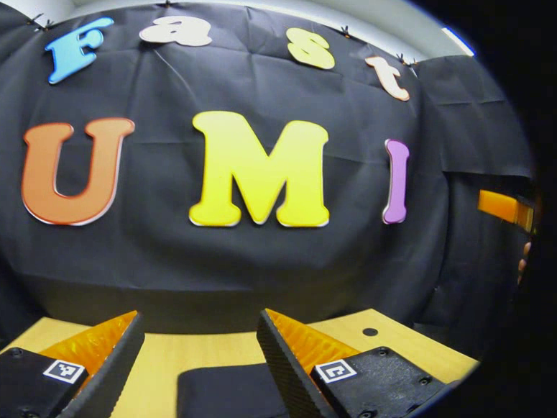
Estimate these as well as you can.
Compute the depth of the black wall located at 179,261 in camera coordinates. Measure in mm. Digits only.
442
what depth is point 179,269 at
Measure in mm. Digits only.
442
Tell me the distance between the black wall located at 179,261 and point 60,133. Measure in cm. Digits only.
48.5
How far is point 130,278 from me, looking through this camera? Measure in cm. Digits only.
39.8
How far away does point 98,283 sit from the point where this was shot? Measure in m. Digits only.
0.367
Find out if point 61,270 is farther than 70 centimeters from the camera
no
